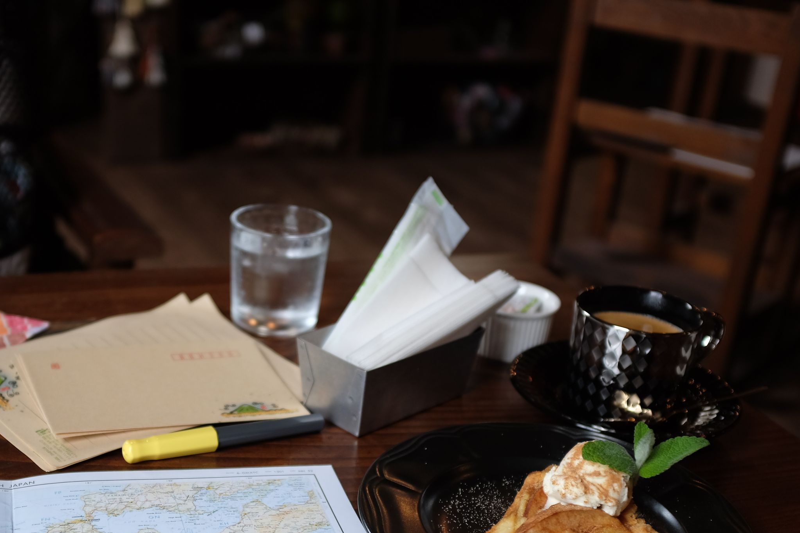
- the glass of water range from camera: 913 millimeters
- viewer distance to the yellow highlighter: 773 millimeters
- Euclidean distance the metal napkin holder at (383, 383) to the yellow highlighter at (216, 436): 107 millimeters
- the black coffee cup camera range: 775 millimeters
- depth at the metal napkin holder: 787 millimeters
